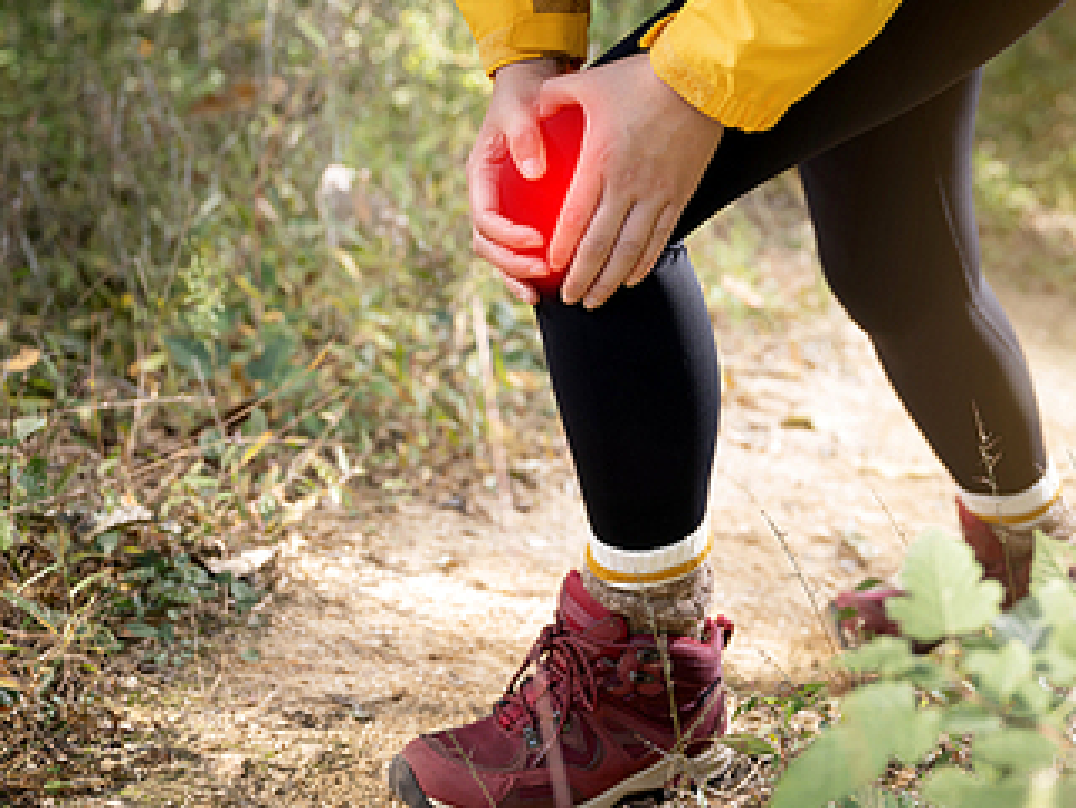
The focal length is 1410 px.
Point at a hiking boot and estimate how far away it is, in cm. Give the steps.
Location: (578, 729)
Edge pixels: (410, 806), (732, 631)
Span in pixels = sqrt((732 - 410)^2 + (806 - 631)^2) = 366 px
Actual span: about 28.4 cm
Distance from the camera = focal length * actual span / span in pixels = 1410 * 28.4 / 366 = 109.4 cm
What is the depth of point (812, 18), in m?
0.874
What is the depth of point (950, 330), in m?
1.219
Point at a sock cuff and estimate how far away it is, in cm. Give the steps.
Location: (648, 561)
Edge pixels: (588, 568), (708, 551)
Span in pixels = sqrt((708 - 588)^2 + (568 - 551)^2) = 121 px
Actual span: about 9.2 cm
Distance from the camera = focal length * actual span / span in pixels = 1410 * 9.2 / 121 = 107.2 cm
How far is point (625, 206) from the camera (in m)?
0.945
